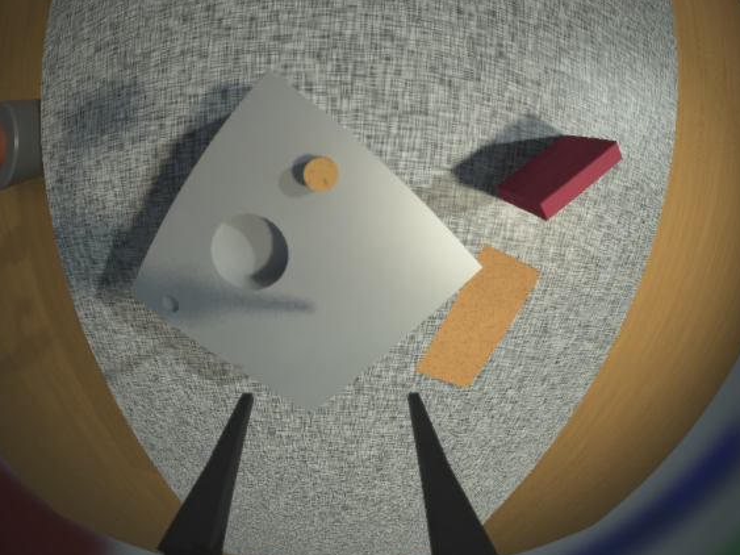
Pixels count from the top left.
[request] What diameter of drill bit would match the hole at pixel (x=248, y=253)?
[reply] 42 mm
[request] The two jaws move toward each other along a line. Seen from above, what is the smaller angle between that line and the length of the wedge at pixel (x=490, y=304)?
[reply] 70 degrees
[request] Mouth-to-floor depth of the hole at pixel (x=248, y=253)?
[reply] 15 mm
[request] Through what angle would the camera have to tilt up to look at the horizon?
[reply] 65 degrees
